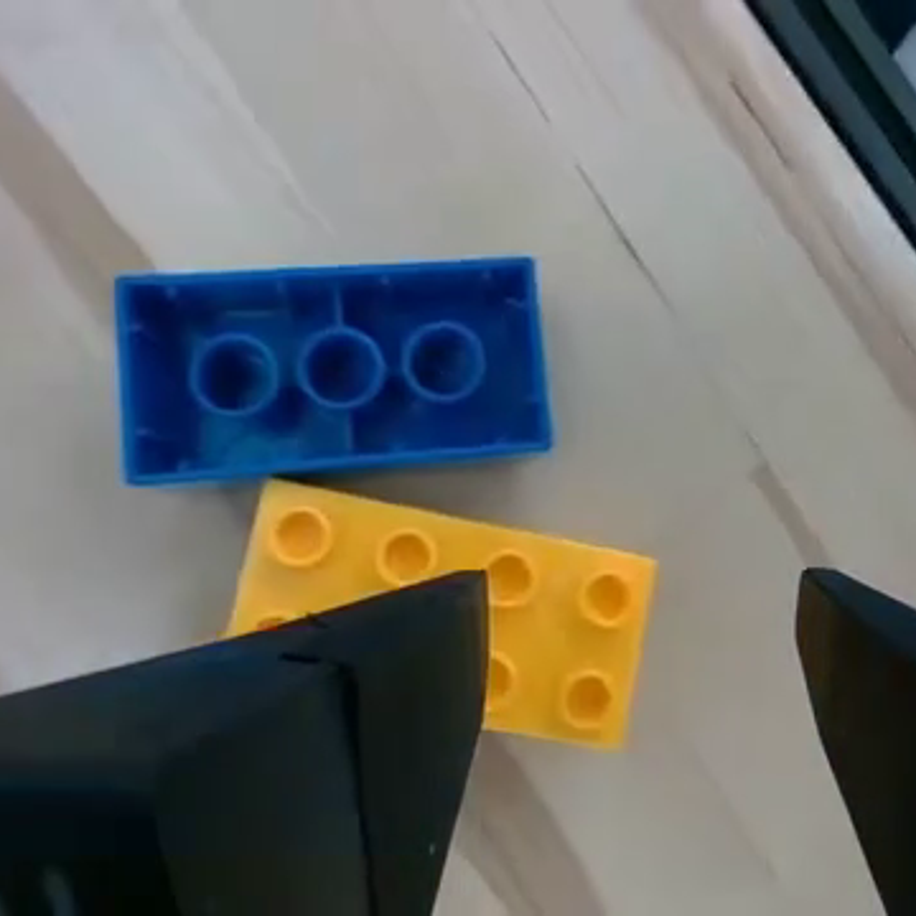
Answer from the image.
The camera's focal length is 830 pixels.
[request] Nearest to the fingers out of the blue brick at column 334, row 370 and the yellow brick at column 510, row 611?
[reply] yellow brick
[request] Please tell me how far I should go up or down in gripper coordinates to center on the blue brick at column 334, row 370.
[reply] up by 25 mm
